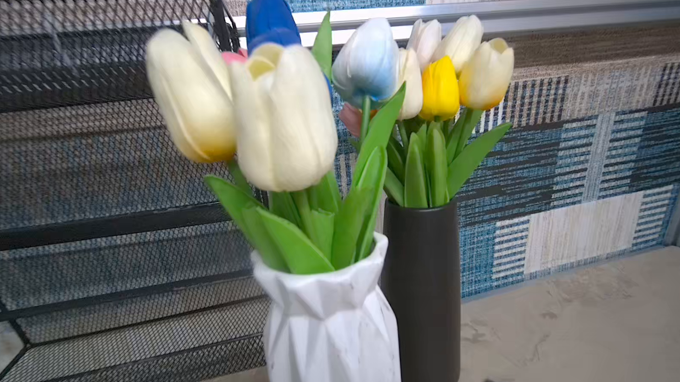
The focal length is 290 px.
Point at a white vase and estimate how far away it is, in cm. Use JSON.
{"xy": [329, 335], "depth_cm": 13.6}
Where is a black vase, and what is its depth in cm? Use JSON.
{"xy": [420, 271], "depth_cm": 27.9}
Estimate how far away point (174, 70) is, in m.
0.10
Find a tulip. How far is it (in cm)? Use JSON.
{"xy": [284, 116], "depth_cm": 9.3}
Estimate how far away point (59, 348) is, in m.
0.36
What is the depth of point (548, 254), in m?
0.55
